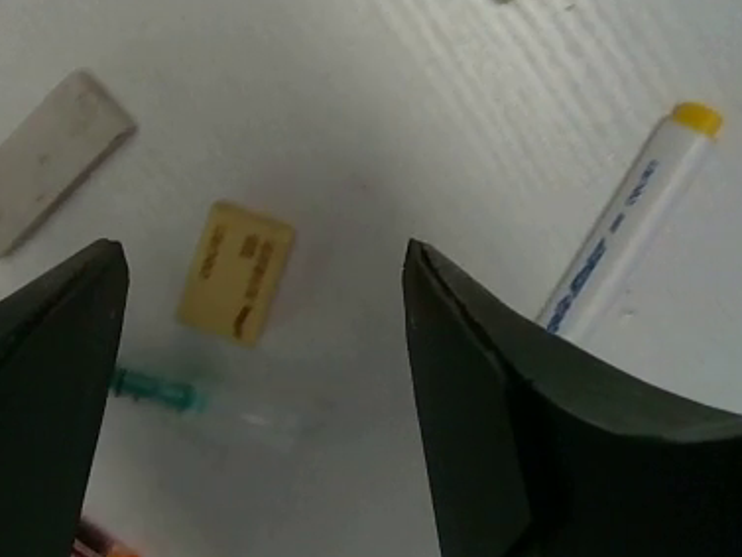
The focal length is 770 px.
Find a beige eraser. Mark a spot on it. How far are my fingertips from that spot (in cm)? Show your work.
Where the fingertips would meet: pixel (263, 259), depth ≈ 14.9 cm
Beige eraser: pixel (79, 123), depth ≈ 20.1 cm
Forward = object depth - fingertip depth = 20.1 - 14.9 = 5.2 cm
Right of the fingertips ≈ -5.0 cm
Down from the fingertips ≈ -3.0 cm
Straight-line distance = sqrt(forward^2 + right^2 + down^2) = sqrt(5.2^2 + (-5.0)^2 + (-3.0)^2) = 7.8 cm
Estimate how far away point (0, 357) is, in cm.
8.9
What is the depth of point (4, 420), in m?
0.089
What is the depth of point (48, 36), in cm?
20.6
